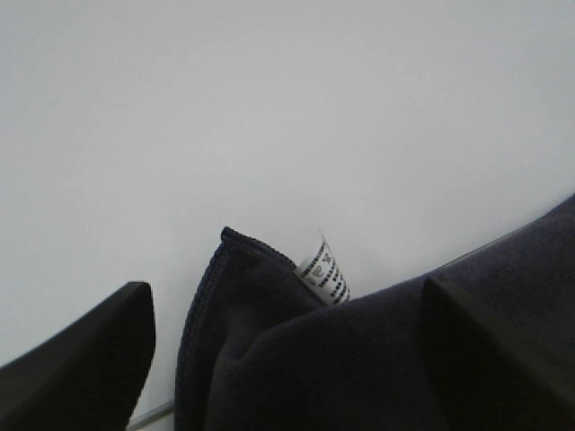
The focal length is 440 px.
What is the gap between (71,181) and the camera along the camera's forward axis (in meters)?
0.25

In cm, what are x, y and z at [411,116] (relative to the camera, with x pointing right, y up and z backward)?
(7.3, 4.7, -26.1)

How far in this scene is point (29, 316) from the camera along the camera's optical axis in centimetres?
20.2

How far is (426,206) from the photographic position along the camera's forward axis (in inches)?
8.51

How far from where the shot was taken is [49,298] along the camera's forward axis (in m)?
0.21

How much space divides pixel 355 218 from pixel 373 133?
2.49 inches

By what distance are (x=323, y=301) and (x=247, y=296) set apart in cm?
3.2

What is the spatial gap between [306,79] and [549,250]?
17.7cm

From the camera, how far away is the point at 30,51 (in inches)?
14.04

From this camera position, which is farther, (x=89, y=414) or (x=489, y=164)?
(x=489, y=164)

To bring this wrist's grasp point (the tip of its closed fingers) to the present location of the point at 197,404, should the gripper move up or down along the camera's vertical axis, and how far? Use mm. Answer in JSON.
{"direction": "down", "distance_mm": 45}

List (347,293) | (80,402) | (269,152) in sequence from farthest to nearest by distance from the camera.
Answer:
(269,152), (347,293), (80,402)

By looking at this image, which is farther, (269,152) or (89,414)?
(269,152)

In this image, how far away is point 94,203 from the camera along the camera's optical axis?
0.794 ft

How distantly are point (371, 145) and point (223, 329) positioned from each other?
132 millimetres

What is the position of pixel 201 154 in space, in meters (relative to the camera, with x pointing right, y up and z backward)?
(-0.049, 0.024, -0.259)

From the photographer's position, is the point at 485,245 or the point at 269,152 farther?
the point at 269,152

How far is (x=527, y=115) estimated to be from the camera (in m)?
0.25

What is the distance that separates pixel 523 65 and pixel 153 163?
0.23 m

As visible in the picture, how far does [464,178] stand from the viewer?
0.738 feet

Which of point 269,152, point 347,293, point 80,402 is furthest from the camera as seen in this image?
point 269,152

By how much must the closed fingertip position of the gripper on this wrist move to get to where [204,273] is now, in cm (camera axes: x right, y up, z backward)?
(-3.5, -0.2, -7.1)

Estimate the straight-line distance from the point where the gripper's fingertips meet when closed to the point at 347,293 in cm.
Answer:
7.6

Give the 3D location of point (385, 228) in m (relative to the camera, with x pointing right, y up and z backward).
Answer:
(0.048, -0.015, -0.210)

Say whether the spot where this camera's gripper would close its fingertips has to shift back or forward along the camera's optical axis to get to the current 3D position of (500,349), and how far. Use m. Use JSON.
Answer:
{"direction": "back", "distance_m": 0.038}

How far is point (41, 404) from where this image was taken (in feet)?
0.22
